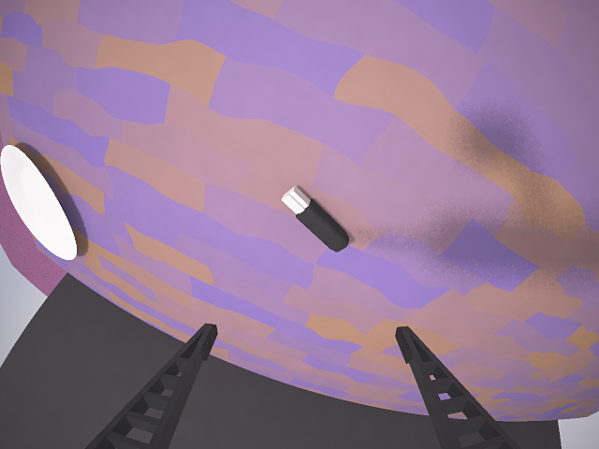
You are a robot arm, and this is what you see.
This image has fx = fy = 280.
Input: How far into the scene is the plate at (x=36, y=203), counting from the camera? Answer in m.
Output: Approximately 0.292 m.
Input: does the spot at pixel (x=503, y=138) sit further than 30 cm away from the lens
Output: No.
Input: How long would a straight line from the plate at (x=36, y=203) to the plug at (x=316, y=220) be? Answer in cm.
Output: Looks like 41.5 cm.
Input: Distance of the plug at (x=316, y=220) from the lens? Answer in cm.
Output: 18.8 cm, roughly.
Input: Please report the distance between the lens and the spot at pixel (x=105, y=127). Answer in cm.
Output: Close to 19.4 cm.
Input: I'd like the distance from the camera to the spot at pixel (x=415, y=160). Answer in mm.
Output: Looks like 161 mm.
